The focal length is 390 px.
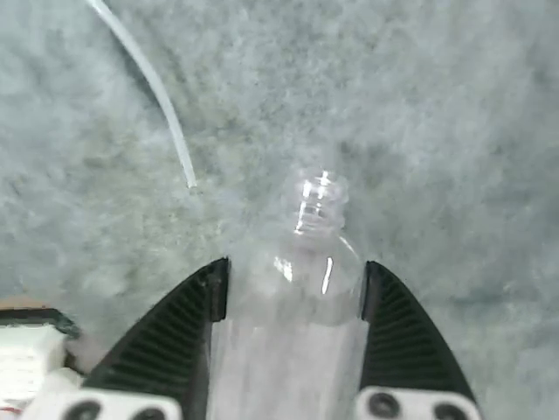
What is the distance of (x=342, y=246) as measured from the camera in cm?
14.7

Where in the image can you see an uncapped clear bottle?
(319, 205)

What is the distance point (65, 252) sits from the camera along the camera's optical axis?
0.170m

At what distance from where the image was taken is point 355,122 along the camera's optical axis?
13.7cm

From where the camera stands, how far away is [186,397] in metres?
0.081

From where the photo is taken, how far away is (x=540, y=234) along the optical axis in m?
0.150

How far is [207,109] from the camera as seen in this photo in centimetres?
13.7

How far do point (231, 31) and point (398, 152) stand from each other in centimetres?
6.9

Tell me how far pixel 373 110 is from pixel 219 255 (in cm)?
8.3

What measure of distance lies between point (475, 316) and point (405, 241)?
50 millimetres

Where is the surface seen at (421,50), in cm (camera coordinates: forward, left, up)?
(12.5, -4.2, 5.0)

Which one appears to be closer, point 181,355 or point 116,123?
point 181,355

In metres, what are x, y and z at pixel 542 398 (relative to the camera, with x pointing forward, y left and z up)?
(0.190, -0.123, -0.091)

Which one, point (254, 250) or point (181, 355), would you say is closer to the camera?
point (181, 355)

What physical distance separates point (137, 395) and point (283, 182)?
0.090m

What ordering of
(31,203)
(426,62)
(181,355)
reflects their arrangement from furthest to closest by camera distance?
(31,203) → (426,62) → (181,355)

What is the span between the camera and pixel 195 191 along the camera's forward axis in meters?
0.152

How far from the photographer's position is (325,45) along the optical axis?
0.126 metres
